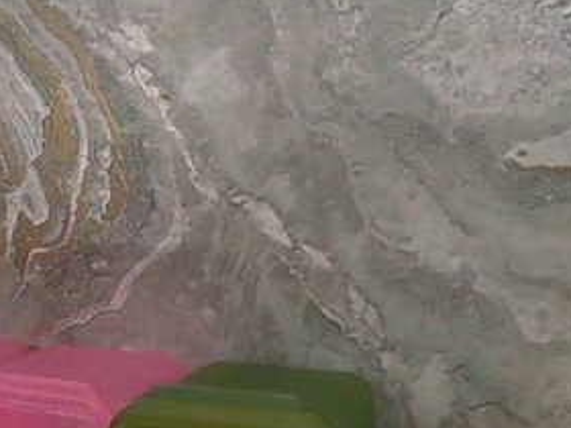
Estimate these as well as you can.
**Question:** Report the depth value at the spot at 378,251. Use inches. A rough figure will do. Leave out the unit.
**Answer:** 4

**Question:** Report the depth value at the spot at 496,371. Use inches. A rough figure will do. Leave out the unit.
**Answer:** 4

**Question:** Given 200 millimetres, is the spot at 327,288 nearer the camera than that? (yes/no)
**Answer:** Yes.

